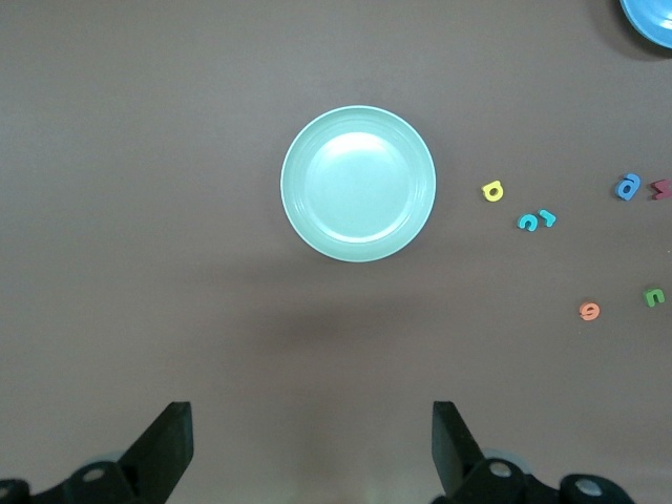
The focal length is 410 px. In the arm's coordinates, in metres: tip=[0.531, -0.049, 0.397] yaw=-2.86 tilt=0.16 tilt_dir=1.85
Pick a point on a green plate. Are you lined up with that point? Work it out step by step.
Green plate: pixel (357, 184)
Spot straight below the gripper: (331, 232)
Offset right in the image ≈ 0.036 m
Offset up in the image ≈ 0.063 m
Image right, in the arm's axes = (cos(yaw), sin(yaw)) = (cos(-2.86), sin(-2.86)) = (-0.961, -0.278)
Image up, in the arm's axes = (-sin(yaw), cos(yaw)) = (0.278, -0.961)
Move = offset right × image right + offset up × image up = 0.036 × (-0.961, -0.278) + 0.063 × (0.278, -0.961) = (-0.017, -0.071) m
New position = tip + move = (0.531, -0.049) + (-0.017, -0.071) = (0.514, -0.120) m
Length of the move = √((-0.017)² + (-0.071)²) = 0.073 m
Lined up (within 0.02 m)? 0.073 ≥ 0.02, so no
